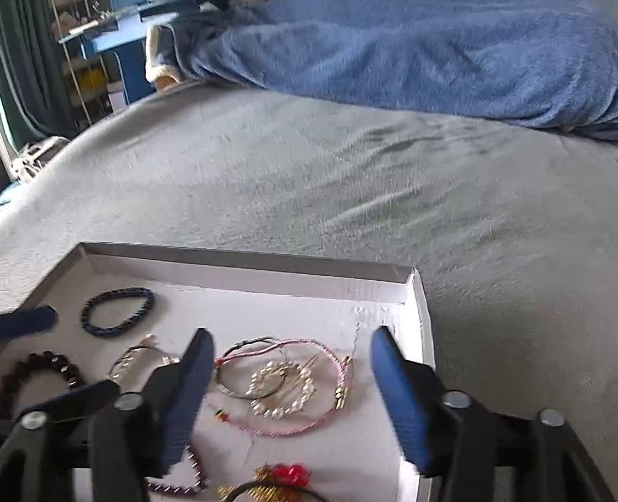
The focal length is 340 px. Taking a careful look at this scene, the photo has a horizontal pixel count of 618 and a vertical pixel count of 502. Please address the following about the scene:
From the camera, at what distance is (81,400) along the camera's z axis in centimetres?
7.3

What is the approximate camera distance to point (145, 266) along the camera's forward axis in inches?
10.29

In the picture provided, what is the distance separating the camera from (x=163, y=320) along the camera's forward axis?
0.24 metres

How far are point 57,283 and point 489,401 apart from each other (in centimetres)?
34.6

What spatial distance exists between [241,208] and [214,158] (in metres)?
0.15

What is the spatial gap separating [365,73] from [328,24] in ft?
0.71

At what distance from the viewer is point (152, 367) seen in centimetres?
20.4

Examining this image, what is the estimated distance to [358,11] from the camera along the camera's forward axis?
0.80 m

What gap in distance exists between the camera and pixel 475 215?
0.33 metres

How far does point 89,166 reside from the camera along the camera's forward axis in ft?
1.60

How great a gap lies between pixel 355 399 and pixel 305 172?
0.970 ft

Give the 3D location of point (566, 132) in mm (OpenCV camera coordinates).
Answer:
(593, -268, 576)

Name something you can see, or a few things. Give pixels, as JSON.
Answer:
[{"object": "pink cord bracelet", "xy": [294, 429]}]

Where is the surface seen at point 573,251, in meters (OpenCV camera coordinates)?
(0.278, 0.000, 0.277)

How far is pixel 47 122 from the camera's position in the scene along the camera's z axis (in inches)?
55.81

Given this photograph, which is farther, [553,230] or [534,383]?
[553,230]

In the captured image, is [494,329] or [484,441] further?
[494,329]

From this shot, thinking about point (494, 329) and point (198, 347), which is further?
point (494, 329)
